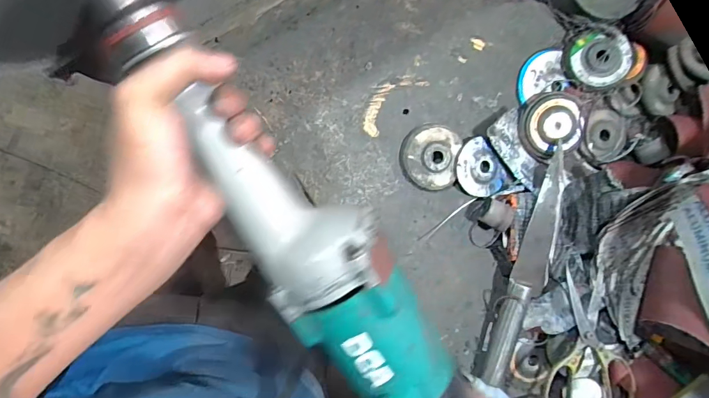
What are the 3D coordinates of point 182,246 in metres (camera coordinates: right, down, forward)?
(-0.104, 0.029, 0.250)

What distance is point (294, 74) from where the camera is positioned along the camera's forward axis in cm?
49.6

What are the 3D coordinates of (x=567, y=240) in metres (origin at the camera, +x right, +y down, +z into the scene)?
(0.274, 0.054, 0.534)

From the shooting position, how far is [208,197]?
256 millimetres

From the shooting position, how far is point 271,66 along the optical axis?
49.2 centimetres

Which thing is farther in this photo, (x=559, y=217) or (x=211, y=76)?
(x=559, y=217)

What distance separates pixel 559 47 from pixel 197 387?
557 millimetres

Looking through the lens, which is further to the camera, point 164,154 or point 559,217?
point 559,217

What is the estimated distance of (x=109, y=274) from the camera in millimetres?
229

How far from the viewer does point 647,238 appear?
20.47 inches

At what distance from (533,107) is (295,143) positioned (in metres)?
0.301

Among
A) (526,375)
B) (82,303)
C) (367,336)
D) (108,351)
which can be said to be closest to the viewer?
(82,303)

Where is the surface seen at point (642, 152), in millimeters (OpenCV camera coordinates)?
(371, -60, 536)

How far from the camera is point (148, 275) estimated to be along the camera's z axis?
24.3cm

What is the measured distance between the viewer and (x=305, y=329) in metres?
0.295

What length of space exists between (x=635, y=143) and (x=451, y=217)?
0.261 m

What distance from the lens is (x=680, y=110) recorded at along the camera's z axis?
54.1 centimetres

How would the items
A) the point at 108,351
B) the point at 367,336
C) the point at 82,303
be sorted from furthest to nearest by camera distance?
1. the point at 108,351
2. the point at 367,336
3. the point at 82,303

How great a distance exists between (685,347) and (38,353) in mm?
613

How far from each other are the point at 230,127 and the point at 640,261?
0.516m

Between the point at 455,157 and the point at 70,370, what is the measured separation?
1.550ft

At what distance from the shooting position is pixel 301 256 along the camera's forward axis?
0.889 feet
